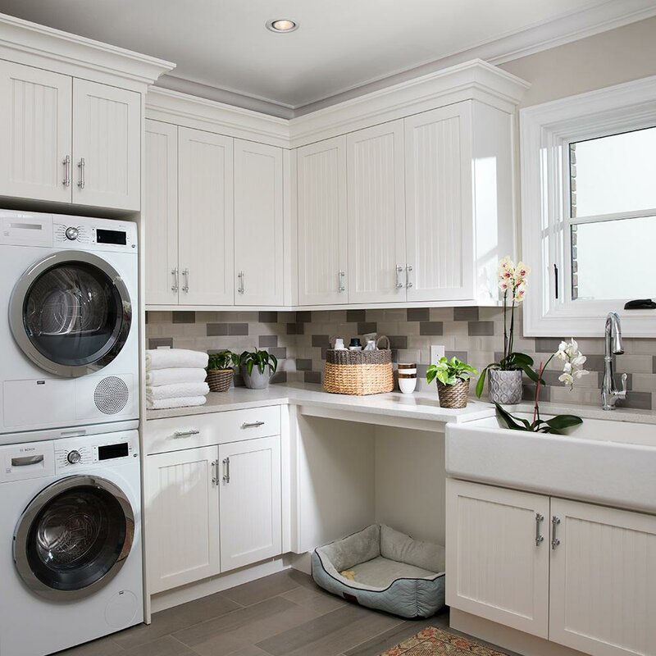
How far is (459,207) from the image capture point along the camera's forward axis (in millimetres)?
2939

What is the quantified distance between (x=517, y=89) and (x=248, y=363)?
189cm

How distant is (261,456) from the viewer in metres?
3.24

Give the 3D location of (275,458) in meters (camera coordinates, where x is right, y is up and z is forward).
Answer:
(-0.26, -0.64, 3.29)

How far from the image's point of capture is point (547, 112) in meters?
3.02

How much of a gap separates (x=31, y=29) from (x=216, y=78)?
1.28m

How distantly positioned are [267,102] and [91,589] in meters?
2.72

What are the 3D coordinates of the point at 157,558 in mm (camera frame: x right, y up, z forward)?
(-728, -983, 2863)

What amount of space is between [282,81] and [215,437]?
1.91 m

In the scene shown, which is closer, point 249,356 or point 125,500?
point 125,500

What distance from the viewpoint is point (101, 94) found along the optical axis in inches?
104

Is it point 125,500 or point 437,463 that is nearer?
point 125,500

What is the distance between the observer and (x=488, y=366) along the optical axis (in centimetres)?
303

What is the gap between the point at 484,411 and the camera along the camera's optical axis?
2781 millimetres

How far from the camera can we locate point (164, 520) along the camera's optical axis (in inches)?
114

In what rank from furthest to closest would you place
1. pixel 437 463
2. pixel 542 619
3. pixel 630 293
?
1. pixel 437 463
2. pixel 630 293
3. pixel 542 619

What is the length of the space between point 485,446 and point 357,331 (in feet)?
4.79

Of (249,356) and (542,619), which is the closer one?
(542,619)

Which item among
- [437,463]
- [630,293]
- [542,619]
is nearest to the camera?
[542,619]

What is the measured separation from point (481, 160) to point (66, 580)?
7.87 feet

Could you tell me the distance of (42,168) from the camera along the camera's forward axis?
250 cm

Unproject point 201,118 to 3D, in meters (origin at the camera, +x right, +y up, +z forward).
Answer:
(-0.62, 1.03, 3.31)

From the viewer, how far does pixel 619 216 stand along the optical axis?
9.46 feet
